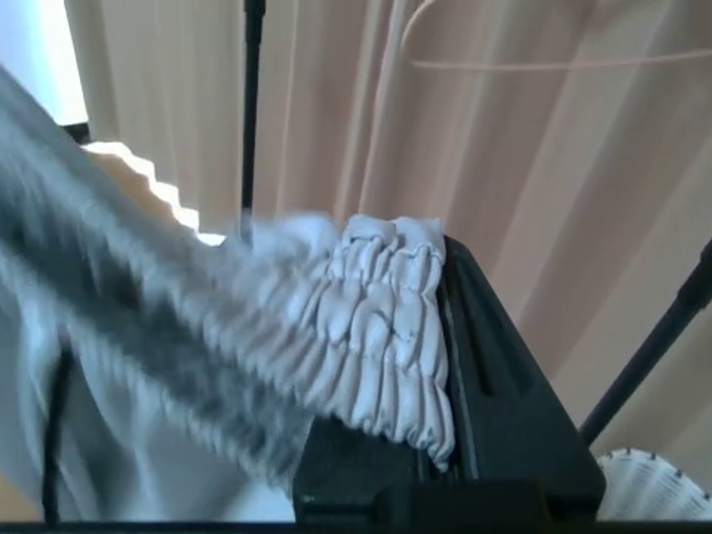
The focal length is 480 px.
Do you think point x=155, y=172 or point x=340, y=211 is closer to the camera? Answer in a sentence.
Point x=340, y=211 is closest.
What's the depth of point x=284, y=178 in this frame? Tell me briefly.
Maybe 1022 mm.
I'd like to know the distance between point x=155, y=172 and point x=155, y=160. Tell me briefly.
Roughly 44 mm in a straight line.
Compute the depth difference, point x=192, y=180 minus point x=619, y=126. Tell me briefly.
About 691 mm further away.
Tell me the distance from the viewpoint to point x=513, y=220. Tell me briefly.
About 774 mm from the camera.
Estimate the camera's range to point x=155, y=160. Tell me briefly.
Close to 1400 mm.
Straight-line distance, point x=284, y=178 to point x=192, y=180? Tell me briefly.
Roughly 403 mm.
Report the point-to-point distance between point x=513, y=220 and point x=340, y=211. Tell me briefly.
roughly 378 mm
